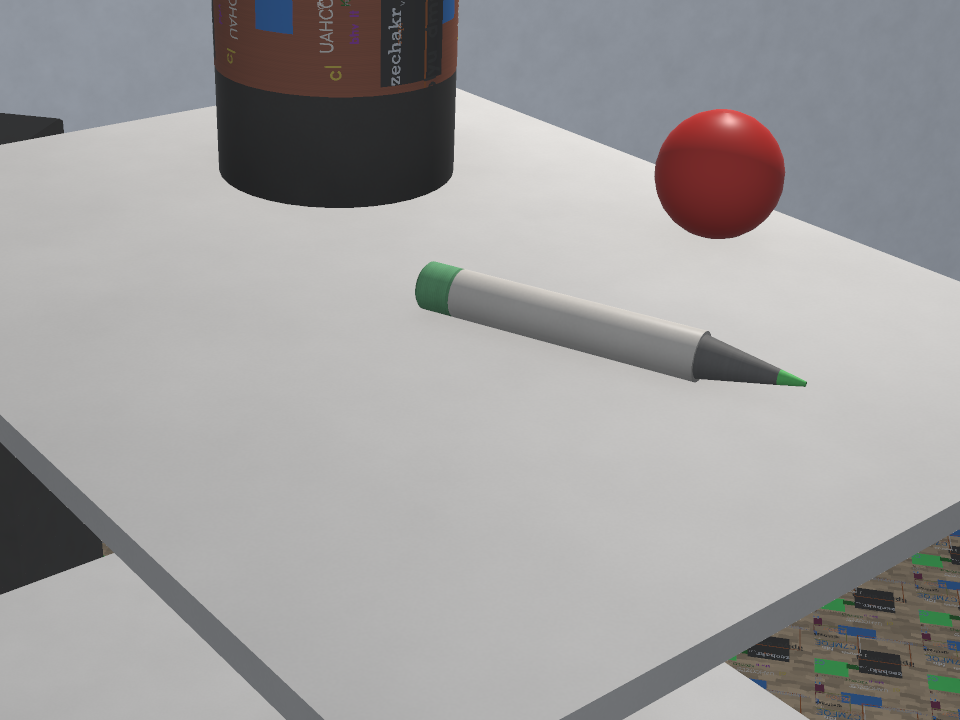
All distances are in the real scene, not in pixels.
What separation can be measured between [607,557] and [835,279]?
0.606 feet

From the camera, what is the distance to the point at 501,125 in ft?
1.997

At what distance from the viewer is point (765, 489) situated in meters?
0.358

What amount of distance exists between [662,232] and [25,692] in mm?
310

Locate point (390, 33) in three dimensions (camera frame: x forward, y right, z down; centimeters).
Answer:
(49.4, -3.0, -11.0)

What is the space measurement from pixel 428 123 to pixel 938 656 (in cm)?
236.2

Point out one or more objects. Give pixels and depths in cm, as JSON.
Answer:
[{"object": "marker", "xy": [590, 327], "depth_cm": 41.1}]

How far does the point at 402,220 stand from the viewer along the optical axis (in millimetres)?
508

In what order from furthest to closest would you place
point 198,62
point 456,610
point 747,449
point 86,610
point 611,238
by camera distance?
point 198,62
point 86,610
point 611,238
point 747,449
point 456,610

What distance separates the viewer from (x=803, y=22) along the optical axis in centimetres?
323.3

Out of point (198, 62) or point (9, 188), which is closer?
point (9, 188)

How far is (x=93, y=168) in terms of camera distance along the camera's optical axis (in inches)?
21.41

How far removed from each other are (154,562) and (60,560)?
7.861 ft

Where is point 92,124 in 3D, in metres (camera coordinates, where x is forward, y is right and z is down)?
(2.804, -0.739, -0.449)

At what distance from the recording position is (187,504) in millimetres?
342

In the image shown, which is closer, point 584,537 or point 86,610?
point 584,537

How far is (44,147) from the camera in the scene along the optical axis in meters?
0.563

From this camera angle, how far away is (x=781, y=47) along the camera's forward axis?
3242mm
